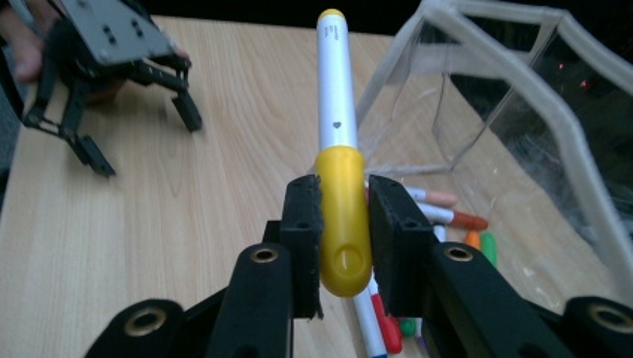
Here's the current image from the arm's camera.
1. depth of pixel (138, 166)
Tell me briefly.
From the viewpoint of this photo, pixel (138, 166) is 30.8 centimeters away.
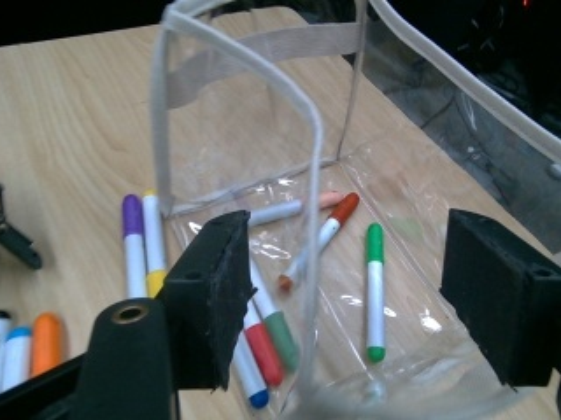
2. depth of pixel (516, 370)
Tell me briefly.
From the viewpoint of this photo, pixel (516, 370) is 6.8 centimeters away.
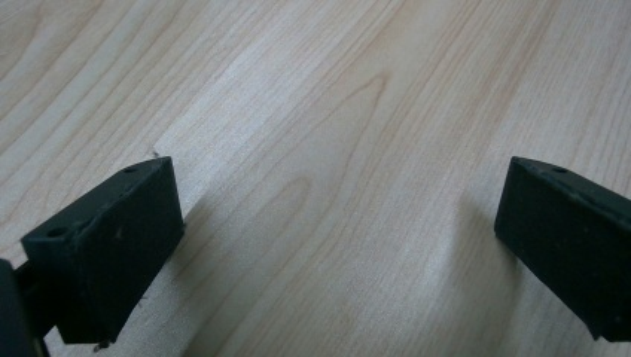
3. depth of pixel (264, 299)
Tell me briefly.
From the viewpoint of this photo, pixel (264, 299) is 8.8 centimeters away.
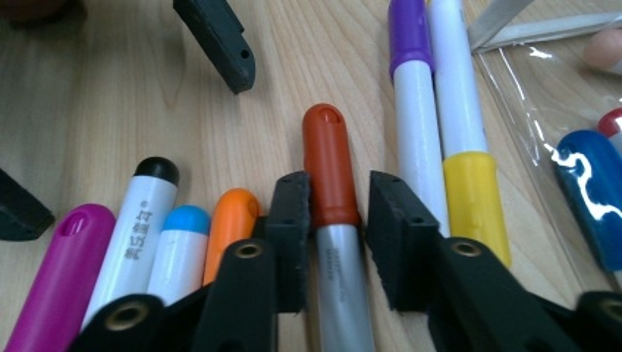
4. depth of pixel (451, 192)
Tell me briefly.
From the viewpoint of this photo, pixel (451, 192) is 10.4 centimeters away.
